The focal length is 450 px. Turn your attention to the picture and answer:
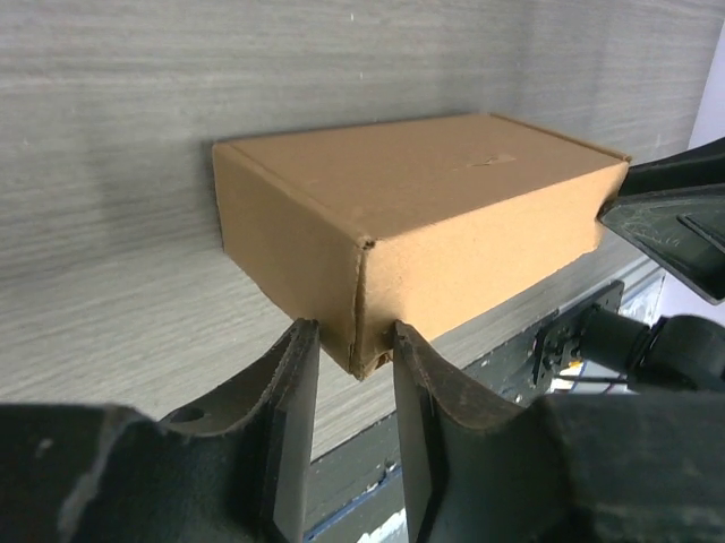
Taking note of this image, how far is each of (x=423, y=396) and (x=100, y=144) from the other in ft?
0.47

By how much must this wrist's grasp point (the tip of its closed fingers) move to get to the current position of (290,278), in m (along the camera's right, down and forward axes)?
(-0.023, -0.016, 0.008)

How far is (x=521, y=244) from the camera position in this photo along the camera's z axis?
0.18m

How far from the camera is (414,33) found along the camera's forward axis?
0.23 meters

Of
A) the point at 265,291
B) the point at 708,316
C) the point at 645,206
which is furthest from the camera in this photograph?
the point at 708,316

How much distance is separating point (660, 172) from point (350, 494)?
28.7 centimetres

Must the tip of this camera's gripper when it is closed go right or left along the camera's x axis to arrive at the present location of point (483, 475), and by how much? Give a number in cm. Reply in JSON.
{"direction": "right", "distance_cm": 1.7}

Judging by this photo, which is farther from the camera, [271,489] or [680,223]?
[680,223]

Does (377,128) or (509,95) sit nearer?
(377,128)

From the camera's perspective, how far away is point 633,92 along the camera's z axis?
0.43m

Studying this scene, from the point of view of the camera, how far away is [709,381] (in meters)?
0.40

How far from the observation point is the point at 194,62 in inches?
6.60

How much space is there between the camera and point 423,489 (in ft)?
0.23

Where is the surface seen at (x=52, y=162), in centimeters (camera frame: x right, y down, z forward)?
(-10.5, -3.8, 14.8)

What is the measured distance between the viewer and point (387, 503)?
35.6 centimetres

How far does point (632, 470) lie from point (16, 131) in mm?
179

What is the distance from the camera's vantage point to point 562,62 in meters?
0.34

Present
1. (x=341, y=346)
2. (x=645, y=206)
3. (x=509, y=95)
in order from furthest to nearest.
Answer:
(x=509, y=95)
(x=645, y=206)
(x=341, y=346)

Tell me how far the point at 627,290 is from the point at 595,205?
1.524ft

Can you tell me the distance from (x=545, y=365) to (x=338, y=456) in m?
0.27

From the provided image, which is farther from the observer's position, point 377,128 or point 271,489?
point 377,128

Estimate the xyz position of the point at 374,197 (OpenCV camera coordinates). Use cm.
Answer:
(0.4, -2.5, 14.7)

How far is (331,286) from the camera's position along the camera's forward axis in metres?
0.14

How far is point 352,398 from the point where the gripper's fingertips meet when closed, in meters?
0.16

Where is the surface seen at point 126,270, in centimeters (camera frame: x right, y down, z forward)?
(-9.4, -0.1, 17.4)

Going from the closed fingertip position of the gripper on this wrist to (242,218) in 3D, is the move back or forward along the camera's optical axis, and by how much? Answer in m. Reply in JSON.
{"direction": "forward", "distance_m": 0.024}

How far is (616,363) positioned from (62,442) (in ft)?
1.75
